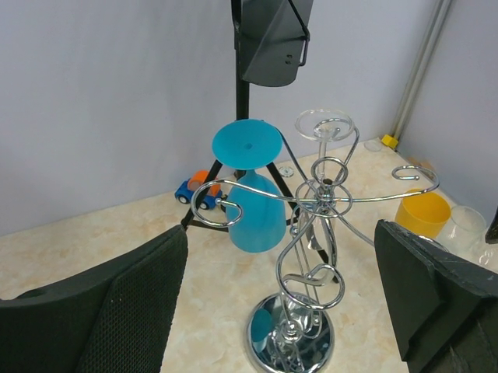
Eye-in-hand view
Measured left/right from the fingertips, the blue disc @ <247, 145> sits 4.2cm left.
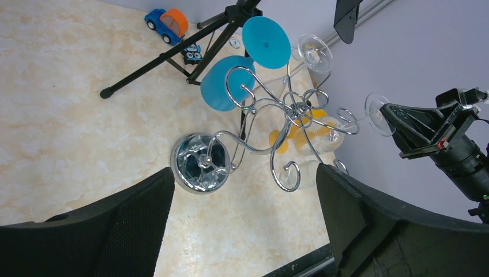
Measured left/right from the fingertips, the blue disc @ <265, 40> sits 2.2cm right.
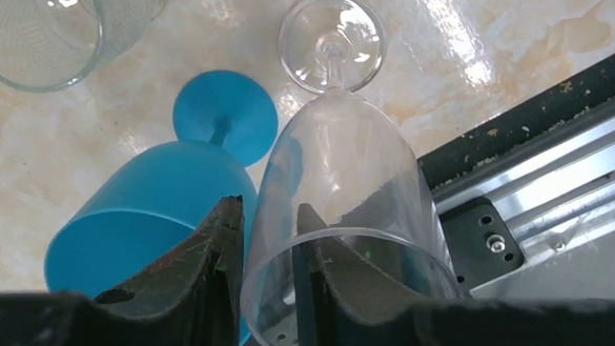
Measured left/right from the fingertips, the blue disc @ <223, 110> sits 3.3cm left.
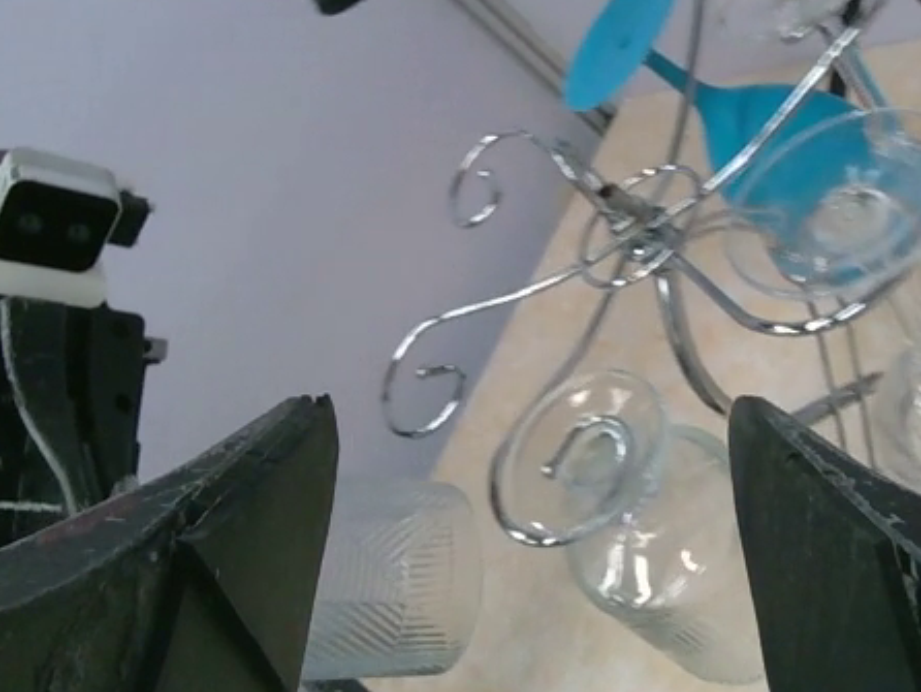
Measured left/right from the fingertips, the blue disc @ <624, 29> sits 3.7cm right.
